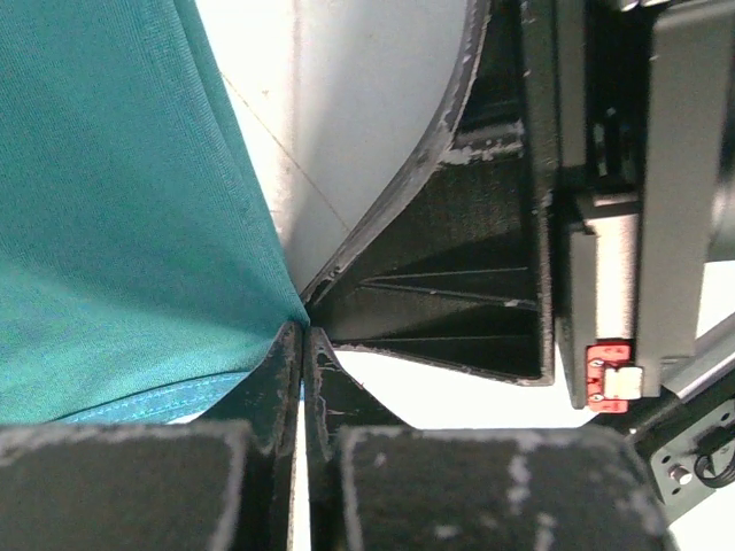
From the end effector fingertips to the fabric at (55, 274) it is 0.073 meters.
